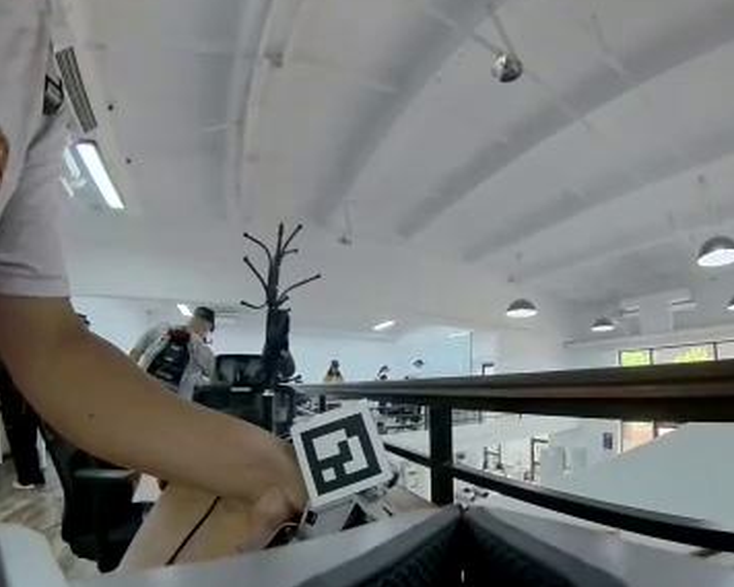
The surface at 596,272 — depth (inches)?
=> I'd say 232.4 inches.
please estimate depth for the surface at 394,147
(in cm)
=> The surface at 394,147 sits about 432.0 centimeters away.
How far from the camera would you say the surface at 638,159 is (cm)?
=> Its depth is about 331.5 centimeters.
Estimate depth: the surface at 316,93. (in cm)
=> Its depth is about 352.3 centimeters.
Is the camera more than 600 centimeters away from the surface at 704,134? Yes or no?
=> No
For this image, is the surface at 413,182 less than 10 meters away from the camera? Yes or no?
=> Yes
